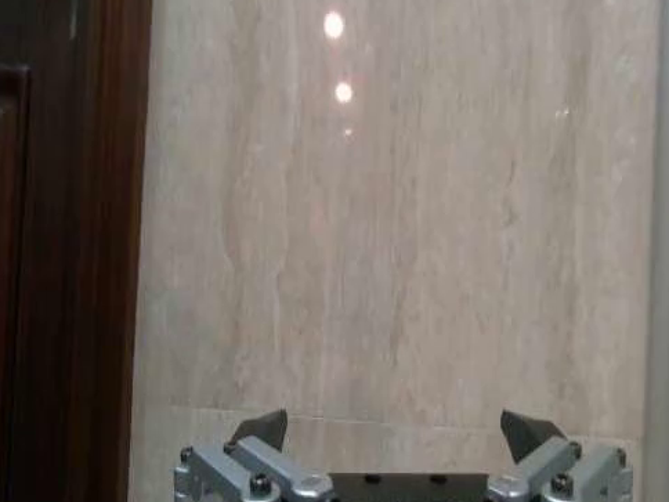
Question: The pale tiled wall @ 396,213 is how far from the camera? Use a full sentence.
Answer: The pale tiled wall @ 396,213 appears at a camera distance of 44 cm.

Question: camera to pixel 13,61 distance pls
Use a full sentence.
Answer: The distance from the camera to pixel 13,61 is 57 cm.

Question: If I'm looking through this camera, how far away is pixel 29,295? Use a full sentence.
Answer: The camera sees pixel 29,295 at a depth of 56 cm.

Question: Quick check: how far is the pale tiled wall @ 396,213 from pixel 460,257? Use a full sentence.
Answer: As the crow flies, the pale tiled wall @ 396,213 to pixel 460,257 is 7 cm.

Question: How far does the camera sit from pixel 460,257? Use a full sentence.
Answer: Along the camera's viewing axis, pixel 460,257 is 44 cm out.

